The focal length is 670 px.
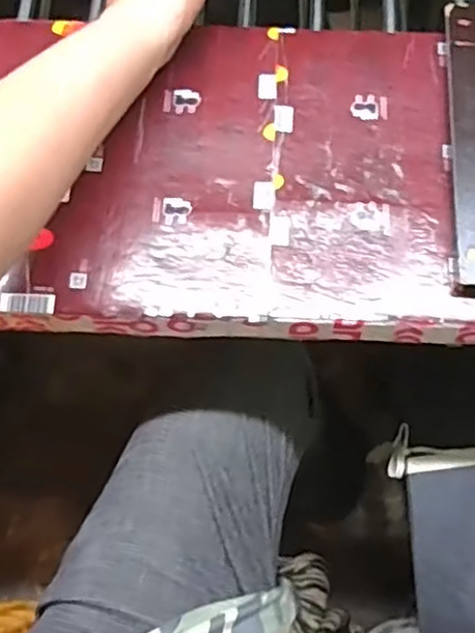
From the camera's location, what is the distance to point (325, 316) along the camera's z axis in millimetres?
470

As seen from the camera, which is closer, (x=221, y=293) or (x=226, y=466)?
(x=221, y=293)

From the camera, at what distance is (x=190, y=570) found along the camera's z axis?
1.788 ft

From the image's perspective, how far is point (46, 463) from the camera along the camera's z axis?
119.7 cm

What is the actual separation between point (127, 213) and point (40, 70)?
4.56 inches

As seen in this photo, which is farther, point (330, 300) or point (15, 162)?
point (330, 300)

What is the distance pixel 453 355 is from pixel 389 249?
0.334 m

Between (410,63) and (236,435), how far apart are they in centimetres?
33.9

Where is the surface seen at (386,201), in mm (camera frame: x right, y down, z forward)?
(111, -85, 491)

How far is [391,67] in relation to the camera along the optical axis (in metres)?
0.530

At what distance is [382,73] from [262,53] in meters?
0.096

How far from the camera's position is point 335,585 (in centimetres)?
104.1

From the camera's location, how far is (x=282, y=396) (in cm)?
64.8

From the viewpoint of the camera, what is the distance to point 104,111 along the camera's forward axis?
0.457 meters

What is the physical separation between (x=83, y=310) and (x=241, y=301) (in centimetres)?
11.1

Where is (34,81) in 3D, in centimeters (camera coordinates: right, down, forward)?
(-12.1, -14.3, 41.6)

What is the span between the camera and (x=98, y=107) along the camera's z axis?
1.470 feet

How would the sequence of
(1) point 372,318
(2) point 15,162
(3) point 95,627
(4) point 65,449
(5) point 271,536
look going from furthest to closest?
(4) point 65,449 > (5) point 271,536 > (3) point 95,627 > (1) point 372,318 > (2) point 15,162

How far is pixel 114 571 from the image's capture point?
549mm

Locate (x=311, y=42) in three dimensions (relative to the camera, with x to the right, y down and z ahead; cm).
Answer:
(6.1, -22.2, 54.1)

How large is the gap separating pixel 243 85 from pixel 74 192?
0.155m

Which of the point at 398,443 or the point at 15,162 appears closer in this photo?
the point at 15,162

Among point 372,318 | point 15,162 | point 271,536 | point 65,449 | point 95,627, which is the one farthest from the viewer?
point 65,449
